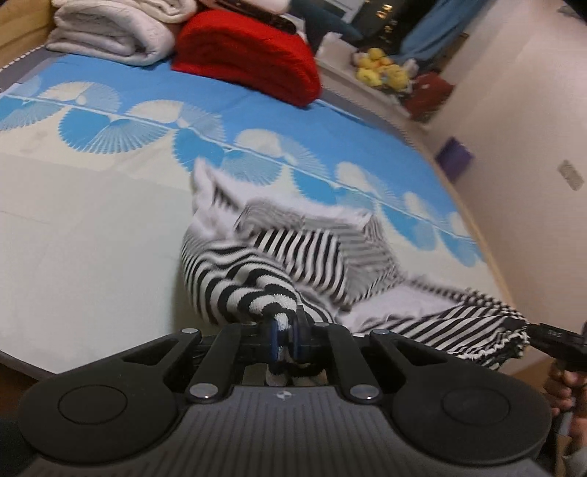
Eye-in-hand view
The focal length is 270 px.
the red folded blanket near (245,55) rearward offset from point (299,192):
5.0 in
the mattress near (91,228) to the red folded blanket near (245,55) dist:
29.8 in
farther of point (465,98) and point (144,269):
Point (465,98)
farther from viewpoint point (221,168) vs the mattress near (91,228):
Point (221,168)
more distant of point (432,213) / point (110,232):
Point (432,213)
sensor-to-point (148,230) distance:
15.0 in
